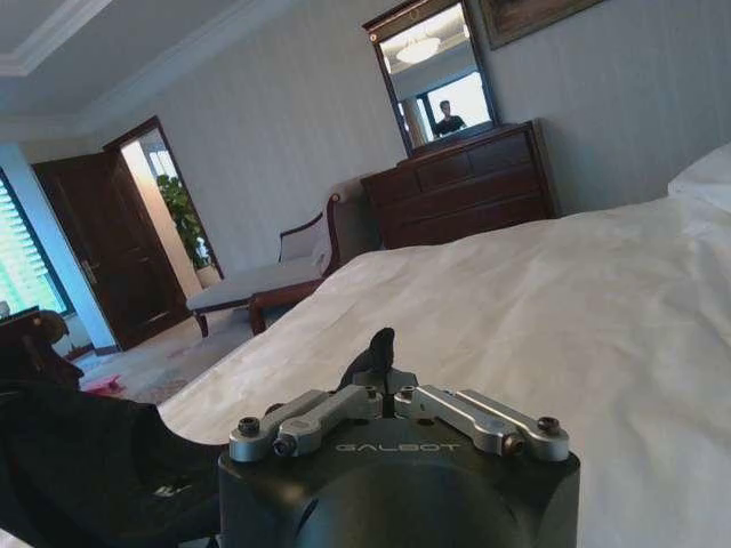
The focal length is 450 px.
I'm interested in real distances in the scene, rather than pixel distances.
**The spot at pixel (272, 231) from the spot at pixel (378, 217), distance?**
Roughly 1406 mm.

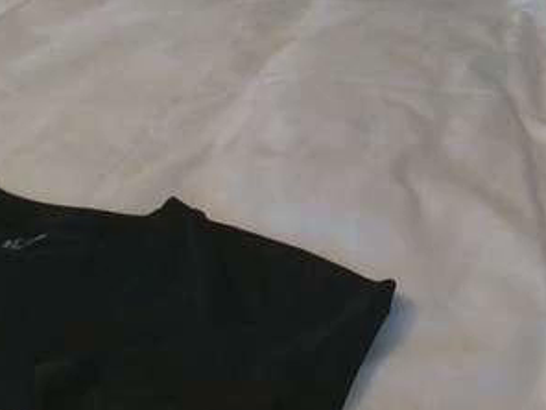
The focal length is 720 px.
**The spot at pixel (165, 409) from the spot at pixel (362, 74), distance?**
Roughly 452 mm.

